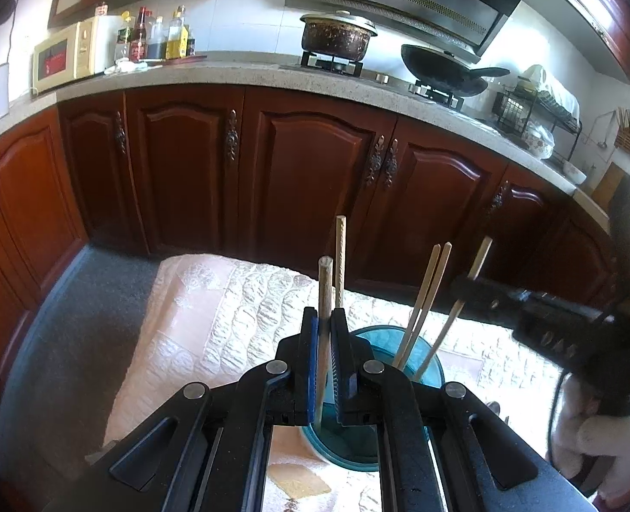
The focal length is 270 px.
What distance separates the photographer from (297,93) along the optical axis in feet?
1.843

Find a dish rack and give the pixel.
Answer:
(527, 110)

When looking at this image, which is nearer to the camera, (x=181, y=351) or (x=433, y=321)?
(x=181, y=351)

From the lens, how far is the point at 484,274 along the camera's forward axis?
0.933 m

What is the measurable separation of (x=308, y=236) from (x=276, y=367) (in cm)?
79.0

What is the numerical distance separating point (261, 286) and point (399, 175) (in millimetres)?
546

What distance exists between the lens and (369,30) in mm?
581

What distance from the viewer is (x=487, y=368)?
0.317 metres

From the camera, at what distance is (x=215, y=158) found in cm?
68.8

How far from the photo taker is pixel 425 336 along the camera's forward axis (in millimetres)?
326

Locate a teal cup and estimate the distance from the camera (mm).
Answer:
(431,372), 195 mm

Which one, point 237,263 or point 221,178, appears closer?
point 237,263

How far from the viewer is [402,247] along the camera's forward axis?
0.869 m

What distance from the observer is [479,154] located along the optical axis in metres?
0.626

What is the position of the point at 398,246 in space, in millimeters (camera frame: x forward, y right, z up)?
(867, 281, 32)

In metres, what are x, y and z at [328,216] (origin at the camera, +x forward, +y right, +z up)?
(0.810, 0.041, 0.120)

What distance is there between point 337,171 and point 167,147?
51.6 centimetres

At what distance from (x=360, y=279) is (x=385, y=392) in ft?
3.033

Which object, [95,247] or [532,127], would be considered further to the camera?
[95,247]

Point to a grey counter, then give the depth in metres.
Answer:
(248, 74), 0.515 metres

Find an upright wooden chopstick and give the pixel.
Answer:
(325,282)

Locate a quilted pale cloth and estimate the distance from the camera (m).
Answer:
[222, 317], 0.307 m
